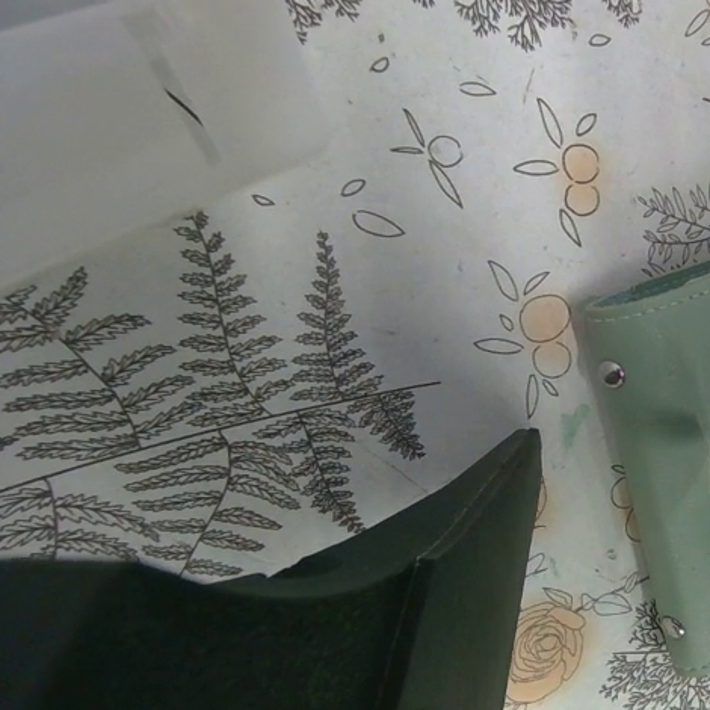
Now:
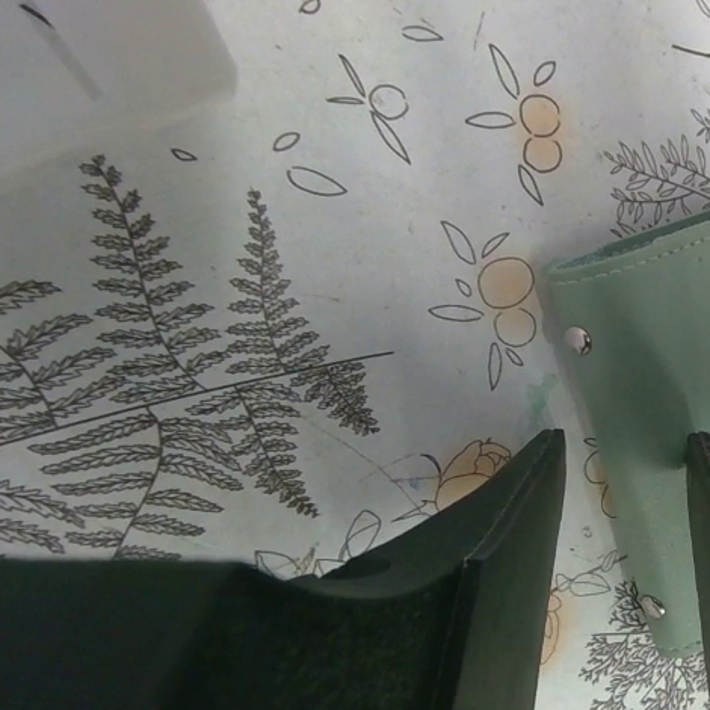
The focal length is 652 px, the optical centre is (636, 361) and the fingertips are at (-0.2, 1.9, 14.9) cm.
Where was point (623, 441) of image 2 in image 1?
[648, 468]
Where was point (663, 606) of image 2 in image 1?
[683, 627]
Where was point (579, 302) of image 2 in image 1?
[613, 338]
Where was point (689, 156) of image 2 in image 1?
out of view
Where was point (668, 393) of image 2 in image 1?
[692, 423]
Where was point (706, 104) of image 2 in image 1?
out of view
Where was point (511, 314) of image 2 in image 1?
[548, 348]
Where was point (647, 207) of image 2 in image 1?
[676, 248]
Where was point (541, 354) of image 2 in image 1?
[576, 385]
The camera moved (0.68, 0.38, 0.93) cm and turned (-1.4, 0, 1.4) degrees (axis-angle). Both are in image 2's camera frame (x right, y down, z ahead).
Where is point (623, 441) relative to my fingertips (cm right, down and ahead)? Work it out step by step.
In image 1: (648, 468)
Lens distortion: small
Without the rotation = (648, 468) rotated by (1.4, 0, -1.4) degrees = (650, 451)
Parallax in x = 650 - 623 = 27 px
Pixels from centre = 650 - 636 = 14 px
Depth = (focal length * move right - pixels from centre * move ahead) / parallax = (652 * 0.68 - 14 * 0.93) / 27 = (443.36 - 13.02) / 27 = 430.34 / 27 = 15.9 cm
Right of the camera = (x - centre x) * depth / focal length = (623 - 636) * 15.9 / 652 = -0.3 cm
Down from the camera = (y - centre y) * depth / focal length = (441 - 361) * 15.9 / 652 = 2.0 cm
Offset = (right, down, depth) - fingertips = (-0.3, 2.0, 15.9) - (-0.2, 1.9, 14.9) = (-0.1, 0.1, 1.0) cm
Between the fingers? maybe
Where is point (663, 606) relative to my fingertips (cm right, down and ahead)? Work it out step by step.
In image 1: (683, 627)
Lens distortion: small
Without the rotation = (683, 627) rotated by (1.4, 0, -1.4) degrees = (689, 607)
Parallax in x = 689 - 663 = 26 px
Pixels from centre = 689 - 636 = 53 px
Depth = (focal length * move right - pixels from centre * move ahead) / parallax = (652 * 0.68 - 53 * 0.93) / 26 = (443.36 - 49.29) / 26 = 394.07 / 26 = 15.2 cm
Right of the camera = (x - centre x) * depth / focal length = (663 - 636) * 15.2 / 652 = 0.6 cm
Down from the camera = (y - centre y) * depth / focal length = (606 - 361) * 15.2 / 652 = 5.7 cm
Offset = (right, down, depth) - fingertips = (0.6, 5.7, 15.2) - (-0.2, 1.9, 14.9) = (0.8, 3.8, 0.3) cm
Between the fingers? no
